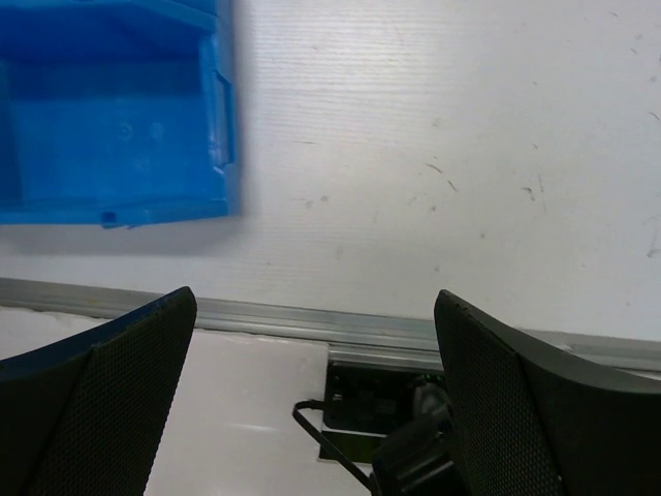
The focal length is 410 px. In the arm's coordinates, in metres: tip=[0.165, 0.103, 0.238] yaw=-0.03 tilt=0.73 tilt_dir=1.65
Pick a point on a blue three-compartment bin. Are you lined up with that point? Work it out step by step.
Blue three-compartment bin: pixel (118, 111)
Where the gripper would land if it went straight down: (347, 231)
Offset right in the picture ≈ -0.214 m
Offset up in the picture ≈ 0.108 m
Picture right, in the arm's axes = (cos(yaw), sin(yaw)) = (cos(-0.03), sin(-0.03)) = (1.000, -0.030)
Picture up, in the arm's axes = (-sin(yaw), cos(yaw)) = (0.030, 1.000)
Move = offset right × picture right + offset up × picture up = -0.214 × (1.000, -0.030) + 0.108 × (0.030, 1.000) = (-0.211, 0.114) m
New position = tip + move = (0.165, 0.103) + (-0.211, 0.114) = (-0.046, 0.217) m
Distance to move = √((-0.211)² + 0.114²) = 0.240 m
Lined up (within 0.02 m)? 0.240 ≥ 0.02, so no
